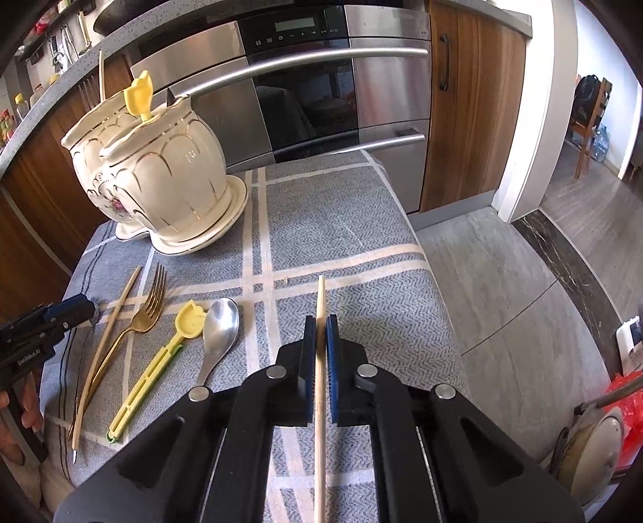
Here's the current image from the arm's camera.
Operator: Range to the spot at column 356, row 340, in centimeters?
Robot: Roughly 13.3 cm from the viewpoint.
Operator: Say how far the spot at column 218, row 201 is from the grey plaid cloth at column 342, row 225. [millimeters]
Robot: It comes to 98 mm.
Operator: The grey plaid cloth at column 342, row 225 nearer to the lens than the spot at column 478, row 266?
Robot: yes
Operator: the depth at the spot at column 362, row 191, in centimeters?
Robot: 21.0 cm from the camera.
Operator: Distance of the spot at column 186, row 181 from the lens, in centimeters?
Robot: Approximately 14.1 cm.
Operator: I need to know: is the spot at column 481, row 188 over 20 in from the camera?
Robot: yes
